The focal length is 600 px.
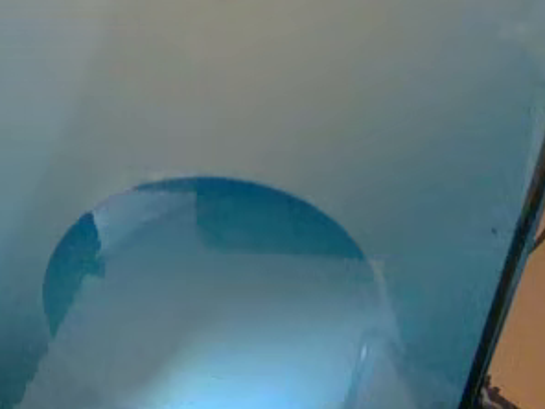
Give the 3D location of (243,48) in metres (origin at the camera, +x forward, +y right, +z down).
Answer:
(0.061, -0.003, -0.016)

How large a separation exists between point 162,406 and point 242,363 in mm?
15

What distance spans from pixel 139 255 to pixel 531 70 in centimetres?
4.9

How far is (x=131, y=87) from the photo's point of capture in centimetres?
6.3

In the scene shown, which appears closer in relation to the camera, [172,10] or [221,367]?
[172,10]

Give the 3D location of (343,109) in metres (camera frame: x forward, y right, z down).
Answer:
(0.065, 0.007, -0.010)

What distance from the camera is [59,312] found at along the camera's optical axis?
0.079 meters

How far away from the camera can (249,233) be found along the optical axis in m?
0.073

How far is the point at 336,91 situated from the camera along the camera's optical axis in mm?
64

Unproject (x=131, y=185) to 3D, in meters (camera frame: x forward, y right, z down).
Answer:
(0.069, -0.017, -0.002)

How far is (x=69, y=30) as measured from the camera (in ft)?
0.195

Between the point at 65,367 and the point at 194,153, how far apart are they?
3.9cm

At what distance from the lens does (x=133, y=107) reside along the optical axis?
64 millimetres

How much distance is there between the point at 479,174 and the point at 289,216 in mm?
22

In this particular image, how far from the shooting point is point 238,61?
62 millimetres

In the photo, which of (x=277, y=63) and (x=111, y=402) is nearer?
(x=277, y=63)

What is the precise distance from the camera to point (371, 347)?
0.083 meters

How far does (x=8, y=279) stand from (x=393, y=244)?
0.162 ft

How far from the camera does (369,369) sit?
0.278 feet

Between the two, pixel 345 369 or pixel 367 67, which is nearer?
pixel 367 67

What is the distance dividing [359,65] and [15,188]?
42 mm
